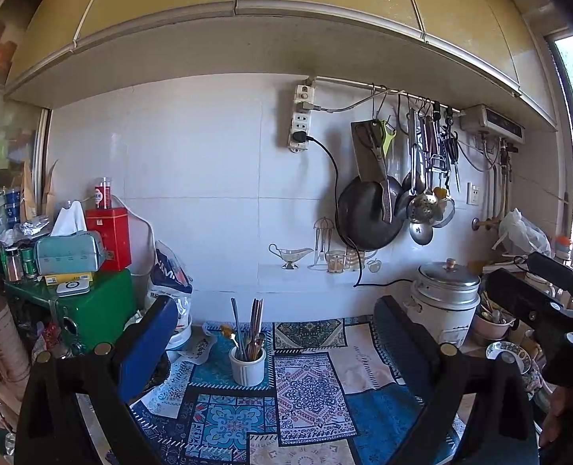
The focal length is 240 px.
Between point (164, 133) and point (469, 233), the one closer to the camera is point (164, 133).
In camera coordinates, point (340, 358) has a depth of 26.4 in.
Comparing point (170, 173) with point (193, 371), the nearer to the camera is point (193, 371).
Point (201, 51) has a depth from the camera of 18.0 in.
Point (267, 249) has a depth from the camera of 28.7 in.
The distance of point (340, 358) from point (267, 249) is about 16.3 in.
